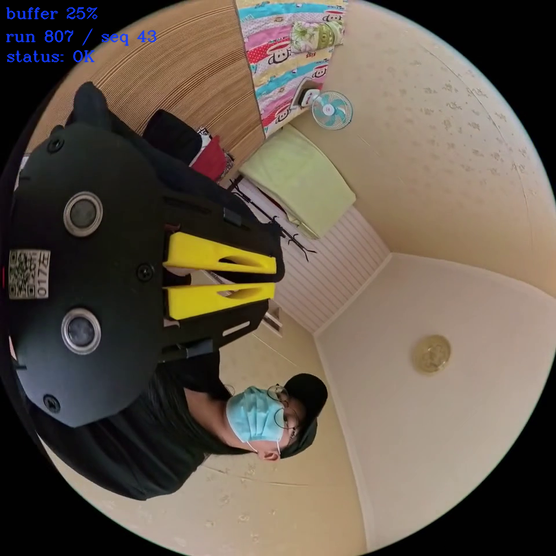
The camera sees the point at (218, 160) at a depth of 90.9 centimetres.
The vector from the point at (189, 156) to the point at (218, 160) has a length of 30.4 centimetres.
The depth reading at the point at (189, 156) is 66.2 centimetres.
